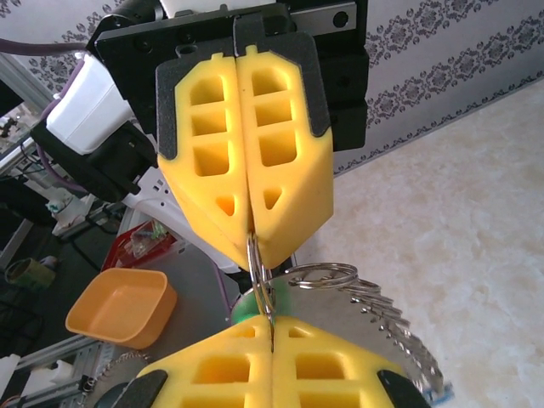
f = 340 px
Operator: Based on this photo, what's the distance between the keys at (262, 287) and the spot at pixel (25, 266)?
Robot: 3520 millimeters or so.
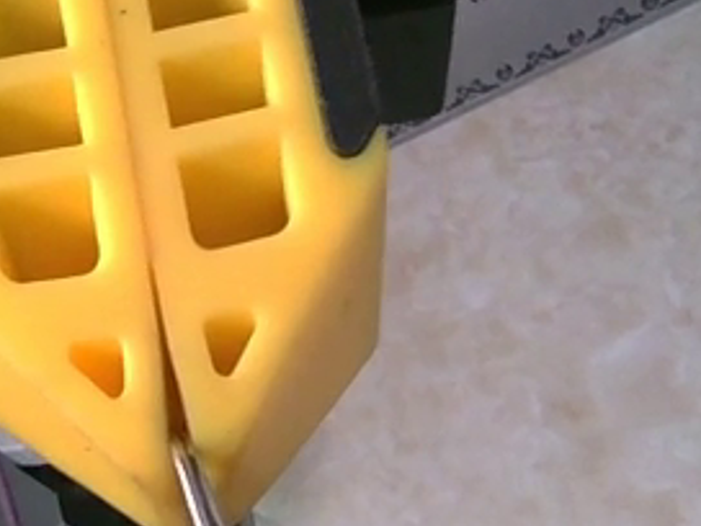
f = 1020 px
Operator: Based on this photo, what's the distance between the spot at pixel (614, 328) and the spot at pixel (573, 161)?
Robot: 145 millimeters or so.
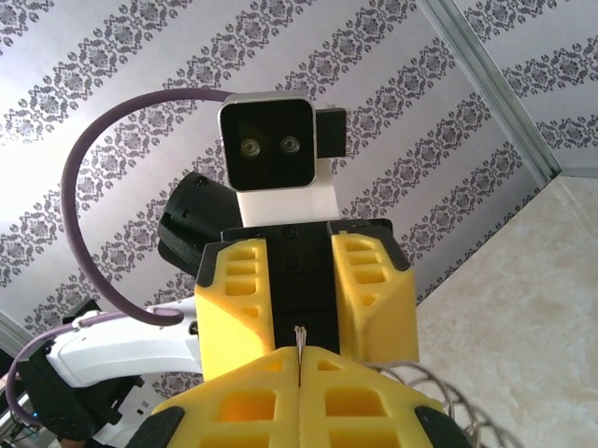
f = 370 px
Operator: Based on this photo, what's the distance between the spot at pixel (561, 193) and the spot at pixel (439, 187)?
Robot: 222 millimeters or so.
